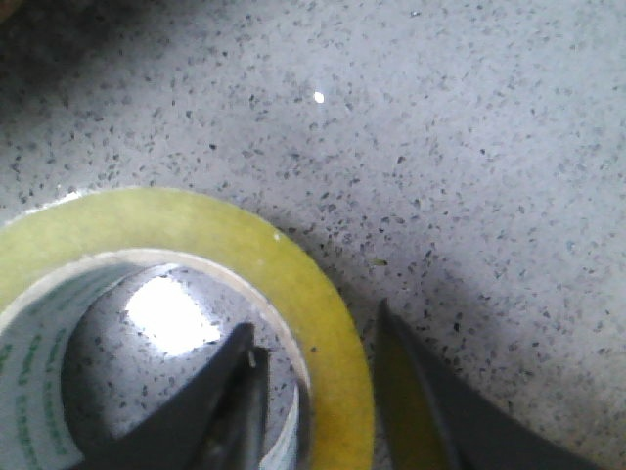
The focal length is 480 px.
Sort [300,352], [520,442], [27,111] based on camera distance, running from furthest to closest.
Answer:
[27,111] → [300,352] → [520,442]

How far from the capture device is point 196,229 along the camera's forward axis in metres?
0.117

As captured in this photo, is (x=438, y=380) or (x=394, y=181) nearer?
(x=438, y=380)

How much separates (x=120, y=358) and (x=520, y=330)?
136 mm

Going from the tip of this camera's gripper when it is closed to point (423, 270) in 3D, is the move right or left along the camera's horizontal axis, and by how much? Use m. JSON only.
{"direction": "right", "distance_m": 0.037}

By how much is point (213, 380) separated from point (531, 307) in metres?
0.127

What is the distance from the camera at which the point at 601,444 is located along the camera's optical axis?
6.60 inches

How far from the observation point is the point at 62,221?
0.115m

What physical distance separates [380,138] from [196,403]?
11.9 cm

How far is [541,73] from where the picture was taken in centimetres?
17.8

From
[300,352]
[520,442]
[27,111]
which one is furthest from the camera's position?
[27,111]

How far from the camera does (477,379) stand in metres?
0.167

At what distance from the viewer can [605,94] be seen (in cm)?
17.9

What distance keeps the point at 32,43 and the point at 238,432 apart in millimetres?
151

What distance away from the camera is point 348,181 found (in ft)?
0.557

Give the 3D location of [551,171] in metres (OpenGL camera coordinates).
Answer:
(0.087, 0.019, -0.175)

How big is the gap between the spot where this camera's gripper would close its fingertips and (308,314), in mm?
10

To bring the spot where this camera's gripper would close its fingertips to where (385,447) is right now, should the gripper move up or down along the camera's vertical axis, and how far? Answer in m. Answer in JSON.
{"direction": "down", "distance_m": 0.043}

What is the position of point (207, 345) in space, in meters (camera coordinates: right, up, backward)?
(-0.034, -0.041, -0.161)

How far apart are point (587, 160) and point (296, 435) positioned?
14.1 cm

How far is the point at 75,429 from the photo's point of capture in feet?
0.512

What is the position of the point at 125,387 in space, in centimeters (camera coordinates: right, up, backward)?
(-6.0, -5.3, -15.8)

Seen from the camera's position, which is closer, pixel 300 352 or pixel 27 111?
pixel 300 352

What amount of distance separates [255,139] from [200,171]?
0.88 inches

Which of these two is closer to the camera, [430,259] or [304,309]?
[304,309]

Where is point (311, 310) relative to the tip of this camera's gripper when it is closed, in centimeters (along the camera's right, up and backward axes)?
(-0.3, 1.1, -0.1)

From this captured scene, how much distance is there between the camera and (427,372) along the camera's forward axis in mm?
86
